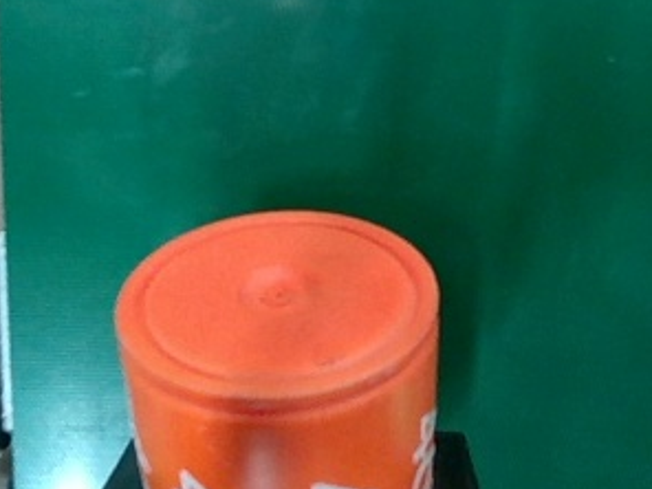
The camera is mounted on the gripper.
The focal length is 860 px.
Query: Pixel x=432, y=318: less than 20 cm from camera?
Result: Yes
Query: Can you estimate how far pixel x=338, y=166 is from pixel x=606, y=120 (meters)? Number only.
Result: 0.053
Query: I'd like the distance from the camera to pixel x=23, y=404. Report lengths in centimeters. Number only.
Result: 19.3
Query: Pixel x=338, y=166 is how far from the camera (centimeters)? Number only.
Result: 17.0
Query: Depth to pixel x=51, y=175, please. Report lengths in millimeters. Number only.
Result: 175
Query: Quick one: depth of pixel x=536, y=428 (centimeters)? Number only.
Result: 18.7
